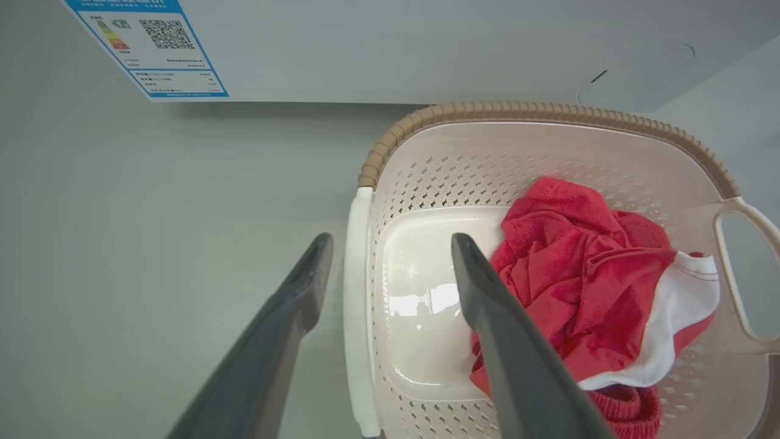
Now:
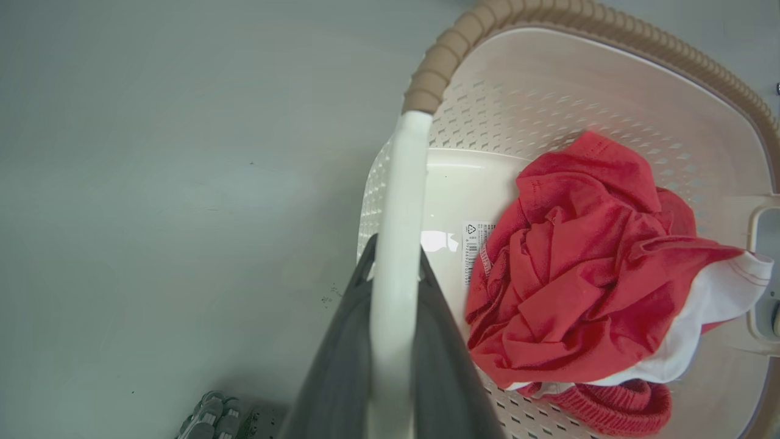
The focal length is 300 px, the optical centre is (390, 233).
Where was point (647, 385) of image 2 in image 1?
moved
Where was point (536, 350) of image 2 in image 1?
out of view
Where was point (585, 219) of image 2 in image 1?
moved
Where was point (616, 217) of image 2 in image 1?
moved
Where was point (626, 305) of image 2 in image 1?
moved
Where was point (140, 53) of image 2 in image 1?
[145, 299]
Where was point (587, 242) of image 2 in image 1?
moved
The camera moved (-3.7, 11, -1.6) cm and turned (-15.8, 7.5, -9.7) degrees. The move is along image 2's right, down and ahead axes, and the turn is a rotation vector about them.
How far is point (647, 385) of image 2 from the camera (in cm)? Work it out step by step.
Match in image 1: it moved, so can't triangulate
Estimated depth ≈ 17.5 cm
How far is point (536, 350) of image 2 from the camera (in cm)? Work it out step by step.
Match in image 1: out of view, so can't triangulate
Estimated depth ≈ 17.7 cm
